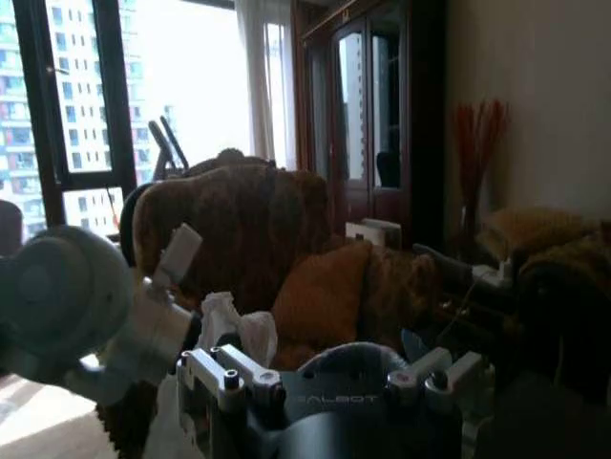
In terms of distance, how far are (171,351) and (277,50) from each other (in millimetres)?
3726

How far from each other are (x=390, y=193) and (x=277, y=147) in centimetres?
159.7

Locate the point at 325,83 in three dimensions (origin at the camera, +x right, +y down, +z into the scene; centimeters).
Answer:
(17.4, -124.7, 340.7)

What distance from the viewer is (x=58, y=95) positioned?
272.4cm

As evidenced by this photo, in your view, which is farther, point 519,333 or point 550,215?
point 550,215

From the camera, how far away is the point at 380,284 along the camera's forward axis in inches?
51.21

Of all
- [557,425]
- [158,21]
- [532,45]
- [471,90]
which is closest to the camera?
[557,425]

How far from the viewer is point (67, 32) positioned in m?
2.747

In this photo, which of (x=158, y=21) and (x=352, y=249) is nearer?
(x=352, y=249)

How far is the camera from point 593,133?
5.838 feet

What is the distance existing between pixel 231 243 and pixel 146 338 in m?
1.181

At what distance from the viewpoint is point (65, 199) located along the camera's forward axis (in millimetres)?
2828

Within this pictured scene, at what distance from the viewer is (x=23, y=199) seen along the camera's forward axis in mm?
2618

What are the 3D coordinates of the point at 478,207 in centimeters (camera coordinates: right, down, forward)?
(129.6, -16.3, 236.8)

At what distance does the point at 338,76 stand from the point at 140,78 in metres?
2.014

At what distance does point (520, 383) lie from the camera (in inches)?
34.54

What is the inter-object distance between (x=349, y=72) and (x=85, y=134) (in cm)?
254.6

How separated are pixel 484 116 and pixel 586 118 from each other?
1.962 ft

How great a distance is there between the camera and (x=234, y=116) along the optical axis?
3.589 meters

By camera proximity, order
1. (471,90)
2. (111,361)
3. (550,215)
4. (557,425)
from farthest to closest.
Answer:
(471,90) > (550,215) > (557,425) > (111,361)

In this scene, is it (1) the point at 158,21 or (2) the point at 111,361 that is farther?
(1) the point at 158,21

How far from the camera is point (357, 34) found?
2.905 meters

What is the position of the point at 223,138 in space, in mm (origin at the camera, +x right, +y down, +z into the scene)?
(-971, -828, 3528)
